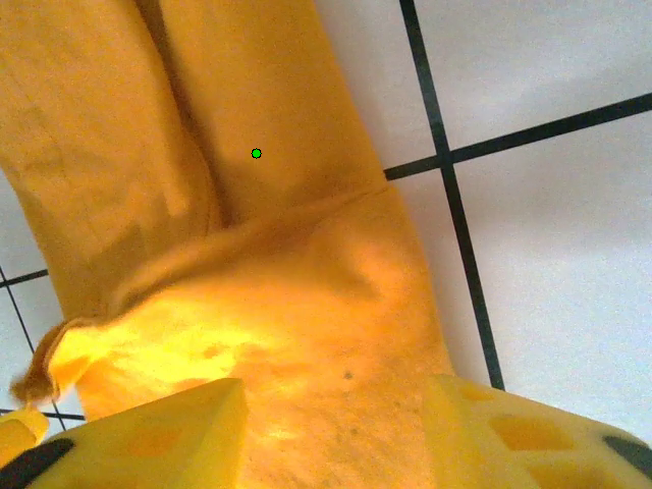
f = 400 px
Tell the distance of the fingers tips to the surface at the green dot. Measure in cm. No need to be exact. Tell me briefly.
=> The surface at the green dot is 9 cm away.
